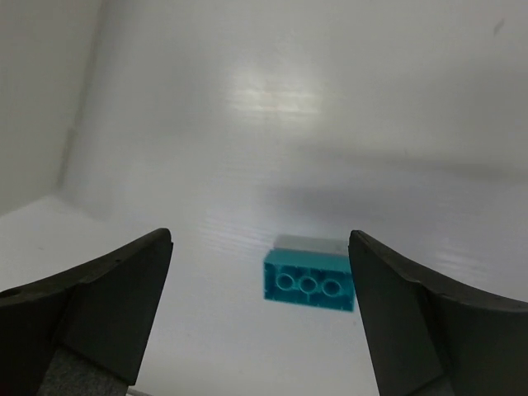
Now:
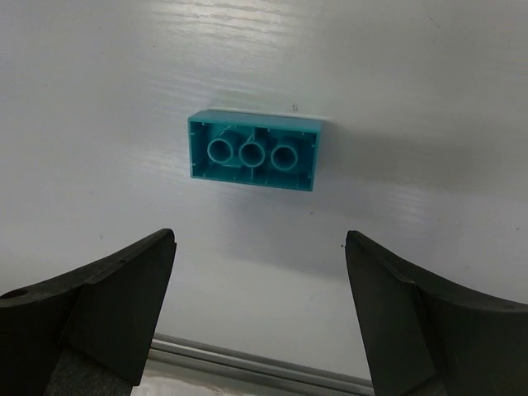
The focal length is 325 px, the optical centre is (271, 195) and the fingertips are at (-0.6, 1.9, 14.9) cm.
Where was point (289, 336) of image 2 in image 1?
out of view
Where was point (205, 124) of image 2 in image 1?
[275, 264]
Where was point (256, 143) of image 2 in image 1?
[311, 278]
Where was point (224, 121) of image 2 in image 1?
[288, 263]
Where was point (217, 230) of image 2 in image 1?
[282, 339]
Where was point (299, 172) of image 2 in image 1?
[343, 298]
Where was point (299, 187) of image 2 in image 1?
[343, 309]
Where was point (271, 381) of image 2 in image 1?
out of view
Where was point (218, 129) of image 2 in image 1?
[286, 269]
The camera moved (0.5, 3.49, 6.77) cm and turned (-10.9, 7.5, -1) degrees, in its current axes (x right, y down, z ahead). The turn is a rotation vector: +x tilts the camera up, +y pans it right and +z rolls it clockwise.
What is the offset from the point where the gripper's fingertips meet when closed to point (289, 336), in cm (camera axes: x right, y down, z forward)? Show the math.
In image 1: out of view, so can't triangulate
Depth by eye ~ 24.0 cm
Right of the camera = (x - centre x) * depth / focal length = (289 - 271) * 24.0 / 325 = 1.3 cm
Down from the camera = (y - centre y) * depth / focal length = (336 - 195) * 24.0 / 325 = 10.4 cm
Offset = (right, down, depth) - fingertips = (1.3, 10.4, 24.0) - (-0.6, 1.9, 14.9) = (1.9, 8.5, 9.1) cm
Is that point where the fingertips would close? no
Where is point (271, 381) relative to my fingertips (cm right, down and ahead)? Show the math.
In image 1: out of view, so can't triangulate
Depth by eye ~ 26.8 cm
Right of the camera ~ 0.0 cm
Down from the camera ~ 15.5 cm
Offset = (right, down, depth) - fingertips = (0.0, 15.5, 26.8) - (-0.6, 1.9, 14.9) = (0.6, 13.6, 11.9) cm
Is that point where the fingertips would close? no
